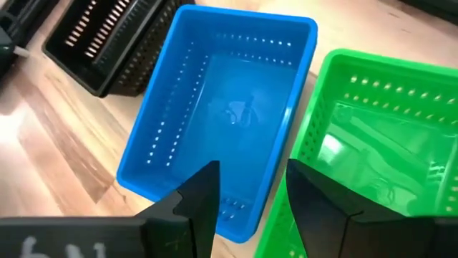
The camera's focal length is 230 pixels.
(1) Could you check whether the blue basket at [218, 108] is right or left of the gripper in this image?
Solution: Left.
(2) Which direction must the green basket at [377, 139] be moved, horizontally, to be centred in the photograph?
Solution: Left.
